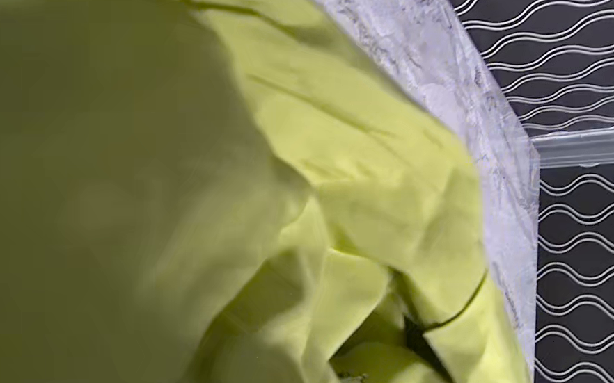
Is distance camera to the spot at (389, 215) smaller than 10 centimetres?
no

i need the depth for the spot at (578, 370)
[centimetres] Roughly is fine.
60 centimetres

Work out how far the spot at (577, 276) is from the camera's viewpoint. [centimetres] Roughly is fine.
64 centimetres

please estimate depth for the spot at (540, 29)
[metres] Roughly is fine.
0.47 metres

